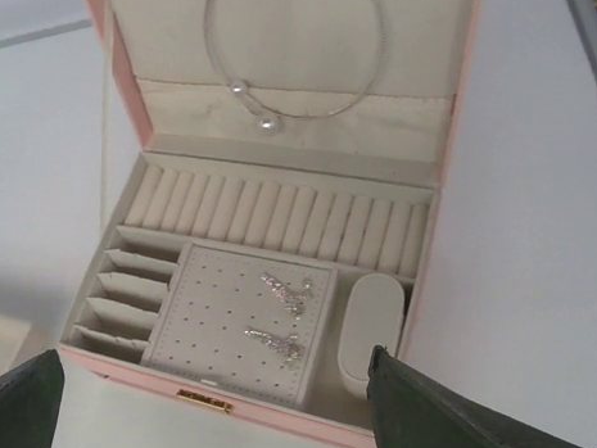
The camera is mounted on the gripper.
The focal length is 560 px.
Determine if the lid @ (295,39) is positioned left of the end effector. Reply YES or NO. NO
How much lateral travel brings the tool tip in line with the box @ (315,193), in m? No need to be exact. For the box @ (315,193): 0.07m to the right.
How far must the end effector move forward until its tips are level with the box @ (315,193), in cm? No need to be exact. 23cm in the pointing direction.
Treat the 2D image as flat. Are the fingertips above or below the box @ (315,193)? The fingertips appear below the box @ (315,193) in the 2D image.
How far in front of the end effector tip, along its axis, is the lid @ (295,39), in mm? I'd say 250mm.
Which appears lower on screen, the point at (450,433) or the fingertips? The point at (450,433) is lower in the picture.
